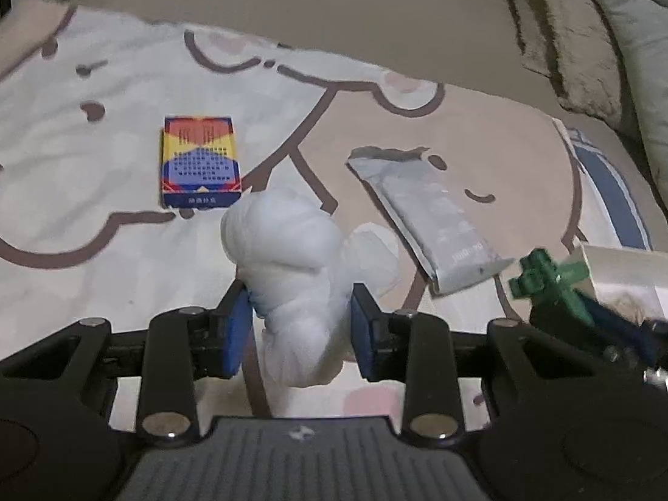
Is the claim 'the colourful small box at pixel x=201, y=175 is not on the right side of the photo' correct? Yes
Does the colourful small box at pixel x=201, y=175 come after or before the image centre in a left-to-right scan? Before
